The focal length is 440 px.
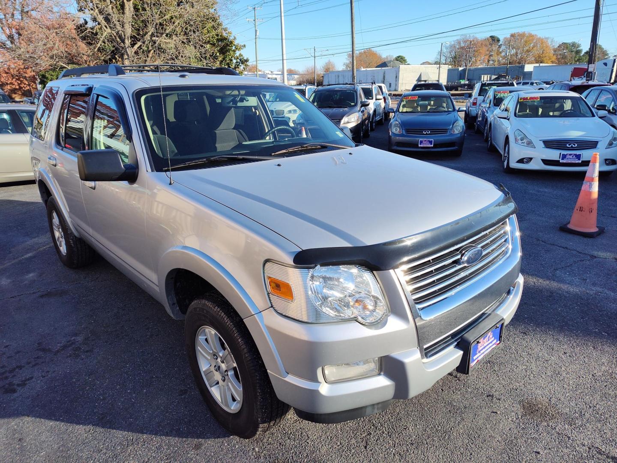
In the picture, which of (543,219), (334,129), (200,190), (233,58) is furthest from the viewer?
(233,58)

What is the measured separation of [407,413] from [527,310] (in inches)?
67.1

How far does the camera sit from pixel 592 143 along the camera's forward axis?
310 inches

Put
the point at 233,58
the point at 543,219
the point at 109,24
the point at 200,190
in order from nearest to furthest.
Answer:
the point at 200,190 < the point at 543,219 < the point at 109,24 < the point at 233,58

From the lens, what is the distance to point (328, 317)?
189 cm

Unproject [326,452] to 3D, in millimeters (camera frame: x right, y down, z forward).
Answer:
(96, 1172, 2342)

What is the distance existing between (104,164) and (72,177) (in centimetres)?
155

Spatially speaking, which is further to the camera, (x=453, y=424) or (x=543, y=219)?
(x=543, y=219)

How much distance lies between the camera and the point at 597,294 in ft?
12.8

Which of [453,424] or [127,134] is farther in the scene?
[127,134]

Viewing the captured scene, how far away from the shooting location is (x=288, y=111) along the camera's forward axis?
3.76 metres

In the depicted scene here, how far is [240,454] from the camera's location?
7.70 feet

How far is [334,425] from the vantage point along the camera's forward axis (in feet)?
8.36

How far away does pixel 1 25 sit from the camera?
1816 centimetres

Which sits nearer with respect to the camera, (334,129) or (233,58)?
(334,129)

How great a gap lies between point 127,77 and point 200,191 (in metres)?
1.61

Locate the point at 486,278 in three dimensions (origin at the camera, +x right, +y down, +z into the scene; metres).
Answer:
(0.95, 0.25, 2.34)

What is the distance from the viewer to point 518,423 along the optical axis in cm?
249

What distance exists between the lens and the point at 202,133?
312 cm

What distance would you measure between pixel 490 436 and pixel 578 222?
4.08m

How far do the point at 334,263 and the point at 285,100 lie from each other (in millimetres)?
2421

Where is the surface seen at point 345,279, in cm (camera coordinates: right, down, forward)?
(16, 21, 190)

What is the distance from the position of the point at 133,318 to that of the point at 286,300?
2.38 meters
